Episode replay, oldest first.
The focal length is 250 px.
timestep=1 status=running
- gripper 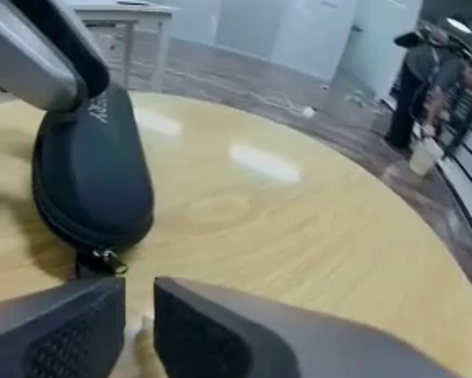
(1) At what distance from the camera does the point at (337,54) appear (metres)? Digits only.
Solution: 4.04
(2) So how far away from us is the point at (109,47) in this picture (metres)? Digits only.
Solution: 2.67
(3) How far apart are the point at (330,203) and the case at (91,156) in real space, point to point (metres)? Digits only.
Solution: 0.21
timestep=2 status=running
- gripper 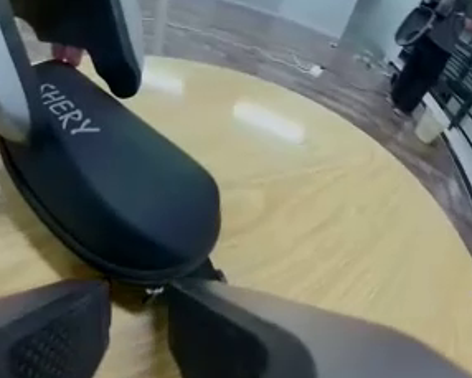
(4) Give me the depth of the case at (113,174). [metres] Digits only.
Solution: 0.08
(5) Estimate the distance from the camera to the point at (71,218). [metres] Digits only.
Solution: 0.08
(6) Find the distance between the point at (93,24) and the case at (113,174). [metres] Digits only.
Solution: 0.09
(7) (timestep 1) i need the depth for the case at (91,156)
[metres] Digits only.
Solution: 0.10
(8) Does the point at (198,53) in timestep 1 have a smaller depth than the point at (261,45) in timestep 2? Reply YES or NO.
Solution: NO
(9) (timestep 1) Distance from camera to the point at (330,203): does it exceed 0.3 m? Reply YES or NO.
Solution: NO
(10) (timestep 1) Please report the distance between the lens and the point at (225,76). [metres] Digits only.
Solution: 2.85
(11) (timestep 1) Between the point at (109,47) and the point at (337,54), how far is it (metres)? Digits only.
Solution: 3.68
